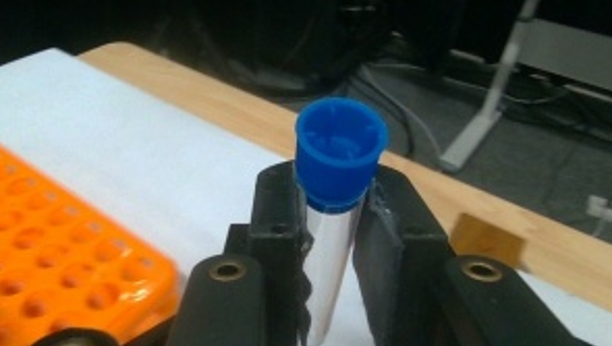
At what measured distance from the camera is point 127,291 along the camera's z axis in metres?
0.23

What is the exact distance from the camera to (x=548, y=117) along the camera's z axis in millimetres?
1744

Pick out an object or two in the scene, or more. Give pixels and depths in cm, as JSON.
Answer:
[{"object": "held tube", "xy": [328, 241], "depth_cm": 8.4}]

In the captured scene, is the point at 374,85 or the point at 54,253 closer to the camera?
the point at 54,253

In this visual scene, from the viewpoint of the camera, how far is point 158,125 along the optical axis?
17.21 inches

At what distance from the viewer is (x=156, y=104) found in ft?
1.52

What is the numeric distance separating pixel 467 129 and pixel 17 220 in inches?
60.03

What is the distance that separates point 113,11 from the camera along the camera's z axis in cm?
139.7

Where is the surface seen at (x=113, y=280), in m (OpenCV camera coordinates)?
(-0.105, 0.059, 0.238)

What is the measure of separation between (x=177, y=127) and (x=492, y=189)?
1187mm

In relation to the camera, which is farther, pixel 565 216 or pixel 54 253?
pixel 565 216

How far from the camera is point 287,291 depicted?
76 mm

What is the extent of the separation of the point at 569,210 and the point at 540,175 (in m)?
0.16

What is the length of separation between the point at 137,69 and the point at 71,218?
0.33 m

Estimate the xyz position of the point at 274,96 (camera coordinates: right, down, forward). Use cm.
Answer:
(-11.6, -28.0, 165.1)

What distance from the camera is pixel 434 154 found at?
60.00 inches

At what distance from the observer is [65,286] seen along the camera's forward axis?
0.23m

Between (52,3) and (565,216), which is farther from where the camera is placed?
(565,216)
